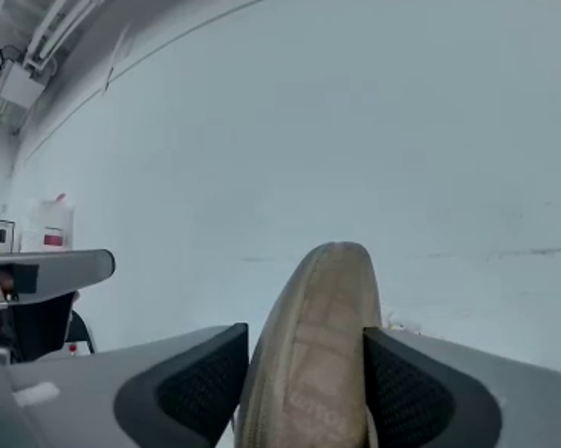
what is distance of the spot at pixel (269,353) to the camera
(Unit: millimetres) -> 72 mm
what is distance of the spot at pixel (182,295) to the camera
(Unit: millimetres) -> 697 mm
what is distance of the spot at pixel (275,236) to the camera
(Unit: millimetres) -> 590 mm
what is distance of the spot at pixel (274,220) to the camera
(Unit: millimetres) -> 596 mm
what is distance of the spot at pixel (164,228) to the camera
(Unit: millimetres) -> 762 mm
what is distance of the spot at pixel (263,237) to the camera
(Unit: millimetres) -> 603 mm
